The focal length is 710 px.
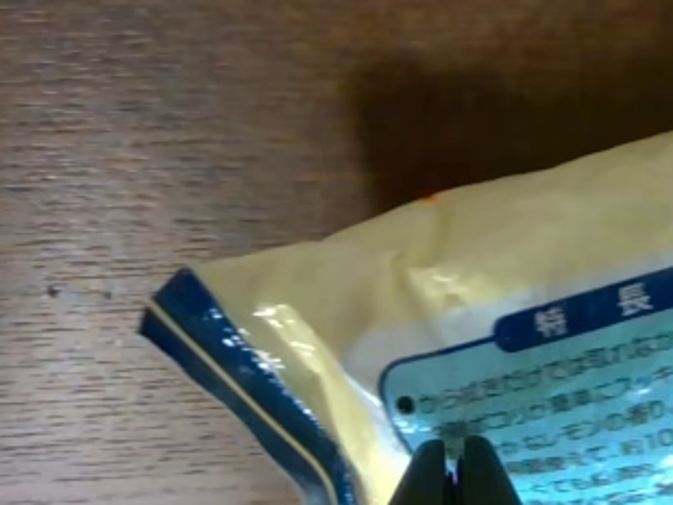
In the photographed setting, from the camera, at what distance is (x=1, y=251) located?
139 mm

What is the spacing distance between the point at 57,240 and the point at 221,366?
0.168ft

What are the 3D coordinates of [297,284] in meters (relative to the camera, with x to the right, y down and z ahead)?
(-0.005, 0.004, 0.093)

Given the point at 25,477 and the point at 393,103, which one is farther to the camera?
the point at 25,477

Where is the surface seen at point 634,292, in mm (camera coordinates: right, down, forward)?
(36, 5, 82)

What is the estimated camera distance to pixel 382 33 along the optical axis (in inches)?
4.12

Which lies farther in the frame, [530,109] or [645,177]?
[530,109]

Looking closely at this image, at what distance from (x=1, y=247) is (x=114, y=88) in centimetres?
4.1

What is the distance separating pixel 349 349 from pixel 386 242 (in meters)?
0.014

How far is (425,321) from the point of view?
8.9cm

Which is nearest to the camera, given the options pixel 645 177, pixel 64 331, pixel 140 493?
pixel 645 177

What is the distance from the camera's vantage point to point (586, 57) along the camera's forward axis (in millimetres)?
101

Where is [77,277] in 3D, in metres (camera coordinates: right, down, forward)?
(-0.046, 0.004, 0.139)

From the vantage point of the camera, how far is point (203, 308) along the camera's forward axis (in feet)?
0.322

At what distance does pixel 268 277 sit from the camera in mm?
95

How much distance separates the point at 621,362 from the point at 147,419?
0.107 m

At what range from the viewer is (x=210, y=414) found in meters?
0.155

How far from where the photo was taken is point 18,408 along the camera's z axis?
0.161 m

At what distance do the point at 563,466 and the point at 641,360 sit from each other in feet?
0.059

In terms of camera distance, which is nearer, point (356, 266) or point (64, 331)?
point (356, 266)

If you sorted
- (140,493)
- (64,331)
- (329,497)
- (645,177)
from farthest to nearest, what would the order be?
(140,493) > (64,331) > (329,497) > (645,177)

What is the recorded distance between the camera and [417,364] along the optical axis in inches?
3.54
